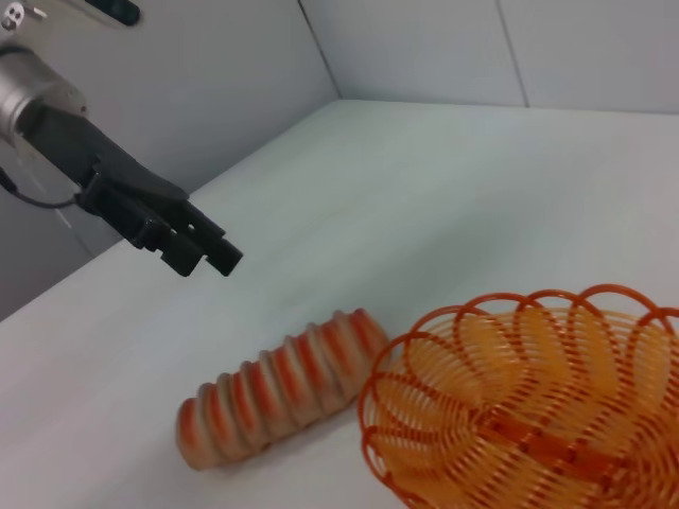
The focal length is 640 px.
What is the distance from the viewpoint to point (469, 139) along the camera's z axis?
631 mm

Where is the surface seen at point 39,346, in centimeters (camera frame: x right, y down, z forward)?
(-32.3, 9.5, 68.4)

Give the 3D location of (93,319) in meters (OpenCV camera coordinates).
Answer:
(-0.265, 0.067, 0.679)

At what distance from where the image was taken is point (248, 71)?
0.911 meters

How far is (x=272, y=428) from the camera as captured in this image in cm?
38.2

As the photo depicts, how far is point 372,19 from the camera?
2.537ft

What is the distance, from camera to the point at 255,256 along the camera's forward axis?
63.0 centimetres

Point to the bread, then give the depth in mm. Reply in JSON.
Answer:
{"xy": [278, 387], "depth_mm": 383}

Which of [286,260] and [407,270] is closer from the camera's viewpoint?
[407,270]

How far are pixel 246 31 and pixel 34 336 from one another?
1.592 feet

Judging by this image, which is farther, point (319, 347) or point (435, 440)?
point (319, 347)

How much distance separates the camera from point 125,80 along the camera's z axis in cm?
84.0

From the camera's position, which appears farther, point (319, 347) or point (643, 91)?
point (643, 91)

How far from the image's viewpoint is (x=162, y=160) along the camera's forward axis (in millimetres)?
890

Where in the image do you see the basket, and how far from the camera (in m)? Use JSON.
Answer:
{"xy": [530, 398], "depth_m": 0.329}

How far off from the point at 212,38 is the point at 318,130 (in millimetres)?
190

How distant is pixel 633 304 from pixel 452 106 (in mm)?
415

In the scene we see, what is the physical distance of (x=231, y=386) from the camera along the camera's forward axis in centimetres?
40.0

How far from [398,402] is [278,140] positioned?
63.3 cm
